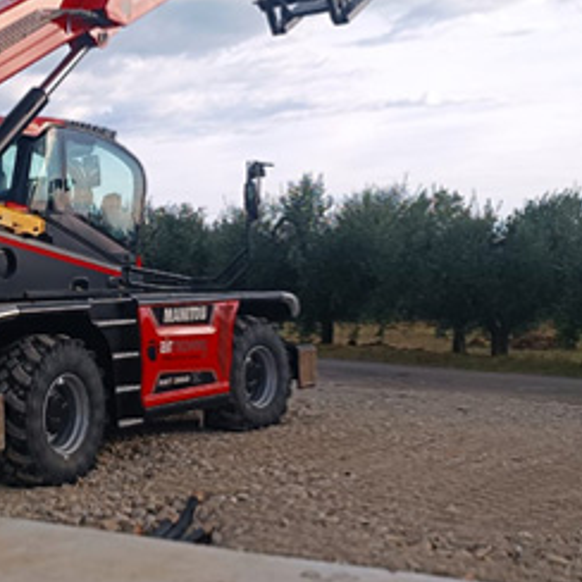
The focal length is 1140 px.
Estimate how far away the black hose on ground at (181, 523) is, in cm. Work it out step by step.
Edges: (148, 533), (211, 533)
True size: about 38.2 cm
Apparent size = 211 - 148 = 63 px
Distance from the camera = focal length * true size / apparent size = 1140 * 38.2 / 63 = 691.2 cm
